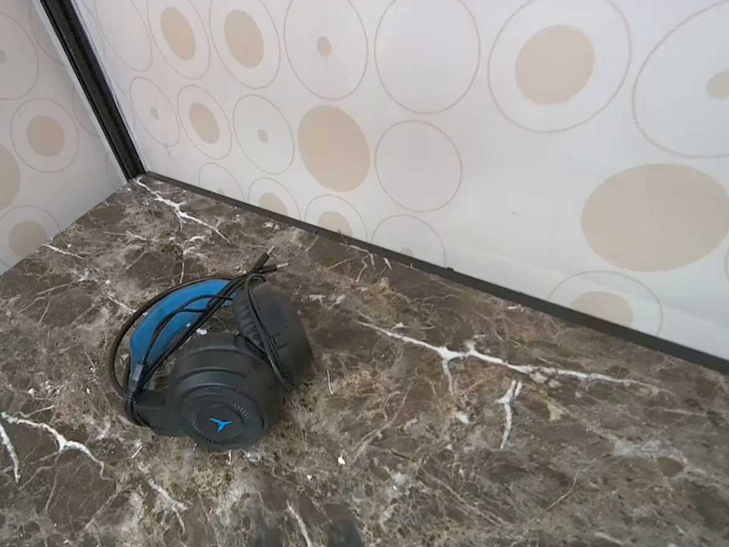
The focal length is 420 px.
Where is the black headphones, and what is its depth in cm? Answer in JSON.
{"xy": [235, 371], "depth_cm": 33.1}
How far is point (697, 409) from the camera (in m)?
0.357
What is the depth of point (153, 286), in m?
0.551
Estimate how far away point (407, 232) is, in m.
0.536
